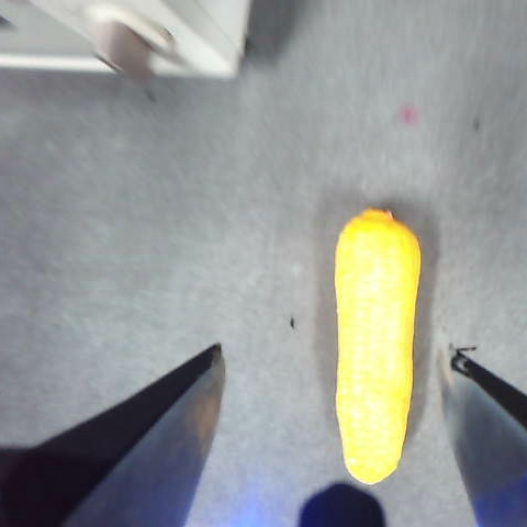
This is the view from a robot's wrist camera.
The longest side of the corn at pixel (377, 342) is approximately 13.7 cm.
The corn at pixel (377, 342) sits 24.0 cm from the camera.
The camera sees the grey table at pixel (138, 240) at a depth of 30.6 cm.
